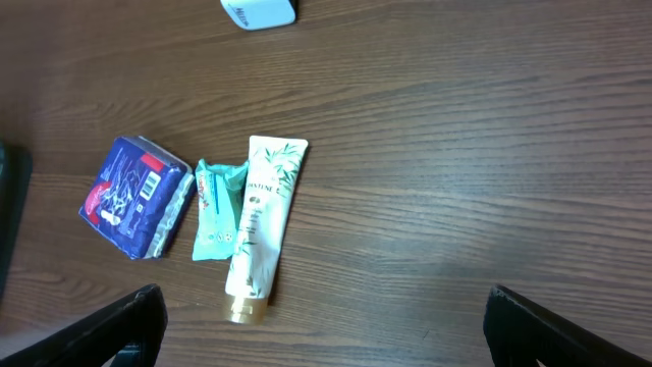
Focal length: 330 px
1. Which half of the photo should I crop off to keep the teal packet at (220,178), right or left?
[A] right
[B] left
A
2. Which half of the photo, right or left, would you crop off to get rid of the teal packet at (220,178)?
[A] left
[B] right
A
